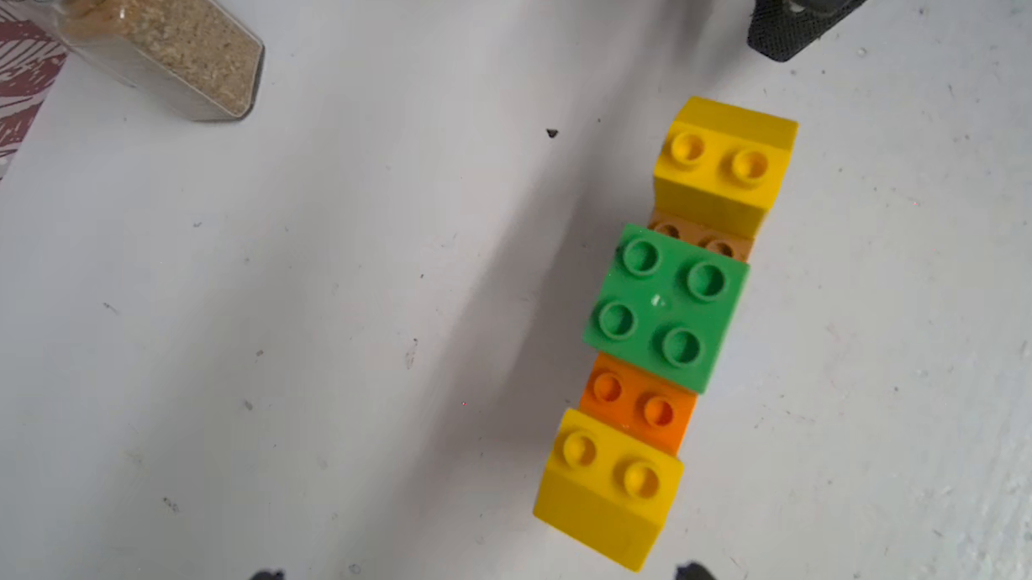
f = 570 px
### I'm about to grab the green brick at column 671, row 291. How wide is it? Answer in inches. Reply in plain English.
Width-wise, the green brick at column 671, row 291 comes in at 1.2 in.

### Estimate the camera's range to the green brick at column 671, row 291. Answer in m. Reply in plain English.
The range from the camera to the green brick at column 671, row 291 is 0.139 m.

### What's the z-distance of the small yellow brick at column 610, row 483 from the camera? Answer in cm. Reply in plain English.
In camera coordinates, the small yellow brick at column 610, row 483 has a depth of 14.2 cm.

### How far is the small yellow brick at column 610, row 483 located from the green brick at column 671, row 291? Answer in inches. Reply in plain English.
The vector from the small yellow brick at column 610, row 483 to the green brick at column 671, row 291 has a length of 1.9 in.

